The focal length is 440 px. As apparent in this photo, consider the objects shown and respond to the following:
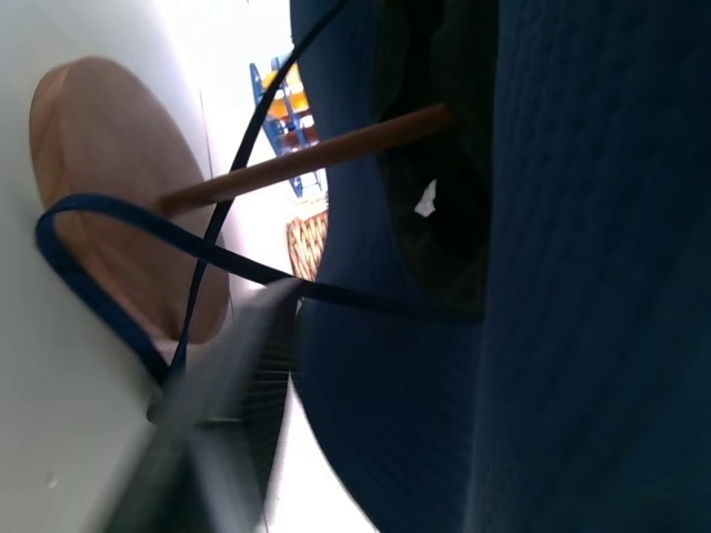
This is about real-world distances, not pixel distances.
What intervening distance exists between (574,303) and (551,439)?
0.024m

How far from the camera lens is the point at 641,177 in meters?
0.064

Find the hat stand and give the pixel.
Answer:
(107,177)

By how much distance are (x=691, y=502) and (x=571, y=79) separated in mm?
69

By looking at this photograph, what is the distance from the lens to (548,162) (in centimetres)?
7.7

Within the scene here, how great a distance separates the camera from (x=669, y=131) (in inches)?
2.40

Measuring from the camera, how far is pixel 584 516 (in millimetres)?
73

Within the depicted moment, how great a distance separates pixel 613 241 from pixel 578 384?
0.94 inches

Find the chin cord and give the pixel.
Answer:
[111, 289]

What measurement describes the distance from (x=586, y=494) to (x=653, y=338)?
2.9 centimetres

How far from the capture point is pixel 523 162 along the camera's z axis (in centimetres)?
8.2

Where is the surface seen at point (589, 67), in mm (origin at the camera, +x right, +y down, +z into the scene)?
(39, -32, 70)

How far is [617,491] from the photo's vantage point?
0.070 metres

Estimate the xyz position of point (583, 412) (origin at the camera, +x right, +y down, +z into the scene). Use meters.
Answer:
(0.038, 0.024, 0.071)

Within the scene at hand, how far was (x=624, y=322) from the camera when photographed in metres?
0.066

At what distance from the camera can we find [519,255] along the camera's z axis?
0.271 ft
